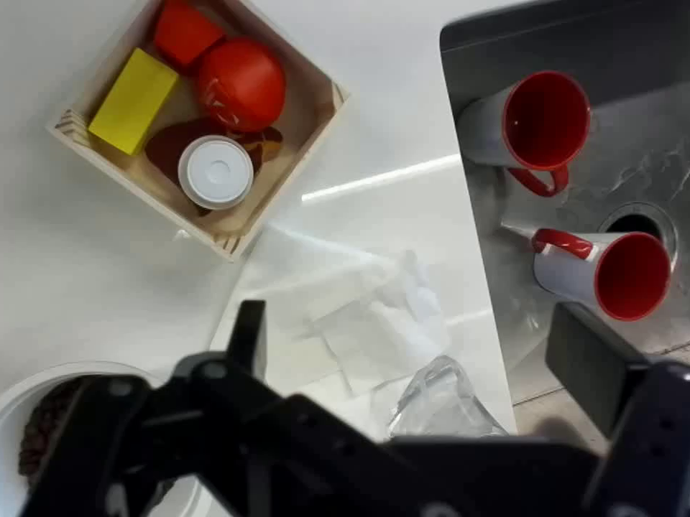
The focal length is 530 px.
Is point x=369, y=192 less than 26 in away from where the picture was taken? yep
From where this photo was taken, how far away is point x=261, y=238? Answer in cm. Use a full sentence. The estimated depth of point x=261, y=238 from the camera is 37.5 cm.
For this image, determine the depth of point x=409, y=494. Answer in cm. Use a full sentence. In this image, the depth of point x=409, y=494 is roughly 7.3 cm.
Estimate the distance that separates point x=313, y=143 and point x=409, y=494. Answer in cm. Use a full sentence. The vector from point x=313, y=143 to point x=409, y=494 has a length of 28.4 cm.
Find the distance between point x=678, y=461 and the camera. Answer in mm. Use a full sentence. The camera is separated from point x=678, y=461 by 86 mm.
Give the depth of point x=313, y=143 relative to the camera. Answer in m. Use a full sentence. The distance from the camera to point x=313, y=143 is 0.335 m.
